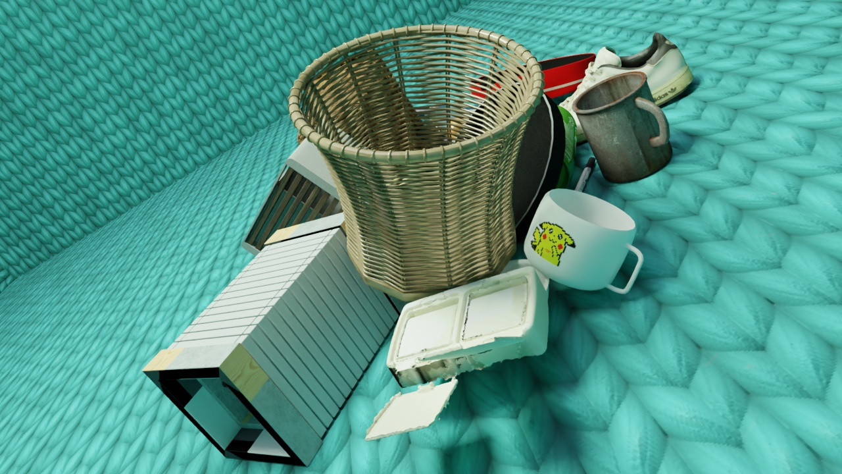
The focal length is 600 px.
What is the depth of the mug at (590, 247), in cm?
57.8
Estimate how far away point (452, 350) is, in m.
0.476
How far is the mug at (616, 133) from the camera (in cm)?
71.9
